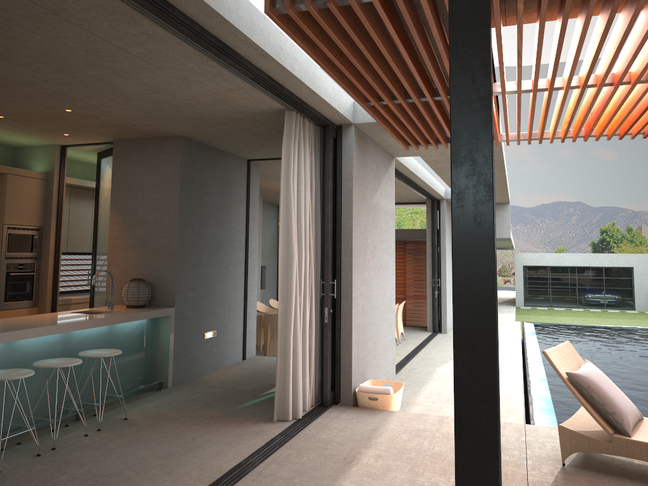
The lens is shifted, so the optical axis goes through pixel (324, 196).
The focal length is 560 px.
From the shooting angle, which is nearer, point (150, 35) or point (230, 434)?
point (150, 35)

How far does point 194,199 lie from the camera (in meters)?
7.00

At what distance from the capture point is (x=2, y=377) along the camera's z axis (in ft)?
13.5

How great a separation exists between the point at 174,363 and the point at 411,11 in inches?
201

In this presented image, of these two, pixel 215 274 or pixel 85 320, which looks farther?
pixel 215 274

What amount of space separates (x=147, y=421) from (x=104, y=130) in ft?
10.9

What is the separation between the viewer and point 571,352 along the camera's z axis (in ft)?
15.5

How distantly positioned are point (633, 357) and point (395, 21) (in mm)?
9996

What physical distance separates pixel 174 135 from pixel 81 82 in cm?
210

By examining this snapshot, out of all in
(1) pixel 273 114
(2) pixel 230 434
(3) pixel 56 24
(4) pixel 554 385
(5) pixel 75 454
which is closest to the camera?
(3) pixel 56 24

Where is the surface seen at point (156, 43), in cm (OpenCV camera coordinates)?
(-114, -104, 382)

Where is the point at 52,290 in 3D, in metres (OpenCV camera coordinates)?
(-3.53, 1.22, 7.26)

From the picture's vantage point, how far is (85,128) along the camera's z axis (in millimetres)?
6418

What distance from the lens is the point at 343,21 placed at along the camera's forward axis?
9.71ft

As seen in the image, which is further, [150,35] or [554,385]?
[554,385]

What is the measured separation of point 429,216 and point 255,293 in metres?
6.54

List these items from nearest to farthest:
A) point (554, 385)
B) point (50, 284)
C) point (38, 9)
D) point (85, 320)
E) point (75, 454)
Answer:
point (38, 9)
point (75, 454)
point (85, 320)
point (50, 284)
point (554, 385)

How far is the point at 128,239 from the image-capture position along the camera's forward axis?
6.86 metres

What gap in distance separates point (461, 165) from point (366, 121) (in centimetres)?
440

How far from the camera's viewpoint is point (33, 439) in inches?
165

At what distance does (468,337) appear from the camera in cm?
163

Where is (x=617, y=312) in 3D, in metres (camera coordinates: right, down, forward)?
(13.79, 5.48, 26.23)

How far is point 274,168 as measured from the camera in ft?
30.2
